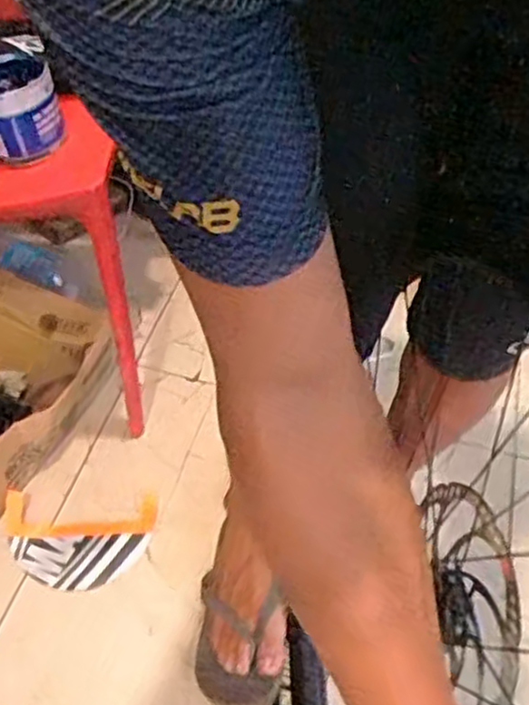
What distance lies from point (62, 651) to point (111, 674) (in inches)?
2.70

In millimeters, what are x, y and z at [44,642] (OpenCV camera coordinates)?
(-279, 365, 899)

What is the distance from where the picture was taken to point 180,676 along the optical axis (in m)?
0.889

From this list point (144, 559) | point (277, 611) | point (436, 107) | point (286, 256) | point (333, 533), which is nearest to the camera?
point (286, 256)

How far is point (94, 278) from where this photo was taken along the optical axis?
1.308 m

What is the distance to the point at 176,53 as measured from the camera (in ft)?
0.801

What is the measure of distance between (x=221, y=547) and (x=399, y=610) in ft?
1.959

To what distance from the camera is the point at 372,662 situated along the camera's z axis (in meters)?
0.372

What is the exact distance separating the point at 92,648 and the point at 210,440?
0.343 meters

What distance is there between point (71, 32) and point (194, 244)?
3.77 inches

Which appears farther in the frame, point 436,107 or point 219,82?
point 436,107

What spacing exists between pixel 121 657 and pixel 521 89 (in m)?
0.764

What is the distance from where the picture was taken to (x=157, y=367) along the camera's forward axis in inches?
47.88

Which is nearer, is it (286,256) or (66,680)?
(286,256)

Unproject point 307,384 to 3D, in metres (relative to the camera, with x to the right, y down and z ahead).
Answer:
(0.019, 0.015, 0.348)

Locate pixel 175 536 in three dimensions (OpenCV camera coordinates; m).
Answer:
(-0.125, 0.253, 0.999)

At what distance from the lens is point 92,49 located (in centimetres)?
24.2

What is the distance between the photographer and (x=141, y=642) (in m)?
0.911

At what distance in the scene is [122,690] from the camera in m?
0.875

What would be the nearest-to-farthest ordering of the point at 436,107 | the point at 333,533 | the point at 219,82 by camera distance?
1. the point at 219,82
2. the point at 333,533
3. the point at 436,107

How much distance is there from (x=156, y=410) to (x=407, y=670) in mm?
807

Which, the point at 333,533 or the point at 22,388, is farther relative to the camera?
the point at 22,388

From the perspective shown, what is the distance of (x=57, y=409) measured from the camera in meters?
1.021
